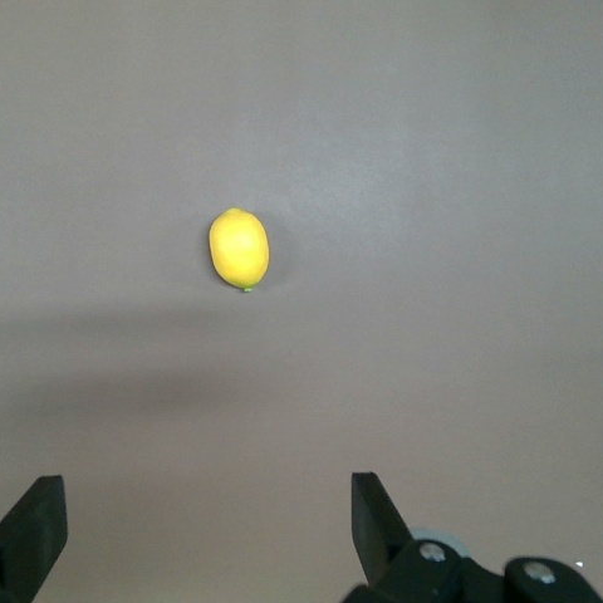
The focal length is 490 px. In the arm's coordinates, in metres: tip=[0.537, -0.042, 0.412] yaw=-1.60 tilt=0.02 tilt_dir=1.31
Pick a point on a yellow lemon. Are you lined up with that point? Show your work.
Yellow lemon: at (239, 249)
Going straight down, the gripper lands at: (236, 316)
Error right in the image ~ 0.004 m
Error up in the image ~ 0.077 m
Image right, in the arm's axes = (cos(yaw), sin(yaw)) = (cos(-1.60), sin(-1.60)) = (-0.029, -1.000)
Image up, in the arm's axes = (-sin(yaw), cos(yaw)) = (1.000, -0.029)
Move = error right * image right + error up * image up = 0.004 * (-0.029, -1.000) + 0.077 * (1.000, -0.029) = (0.077, -0.006) m
Target = tip + move = (0.537, -0.042) + (0.077, -0.006) = (0.614, -0.048) m
Distance to move = sqrt(0.077**2 + (-0.006)**2) = 0.077 m
Lined up (within 0.02 m)? 0.077 >= 0.02, so no
